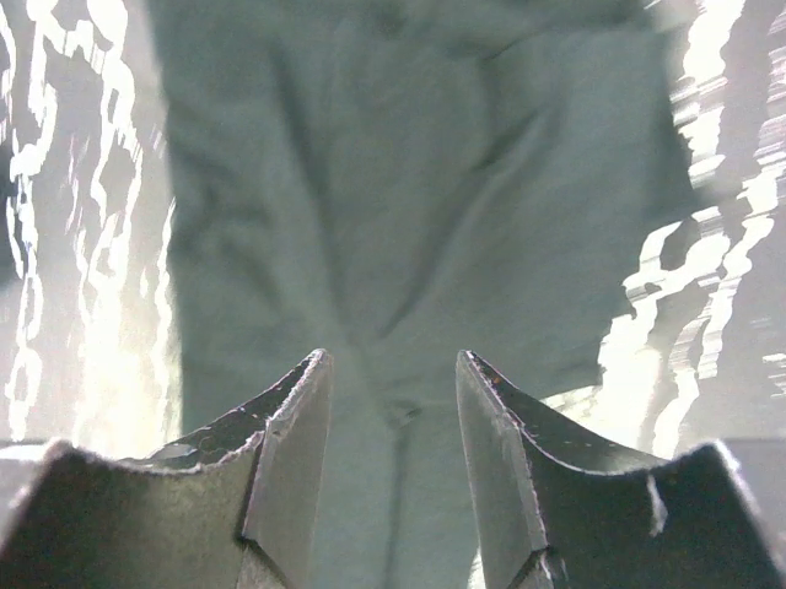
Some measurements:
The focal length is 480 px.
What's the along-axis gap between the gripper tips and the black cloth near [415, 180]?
149mm
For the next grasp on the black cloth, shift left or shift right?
Right
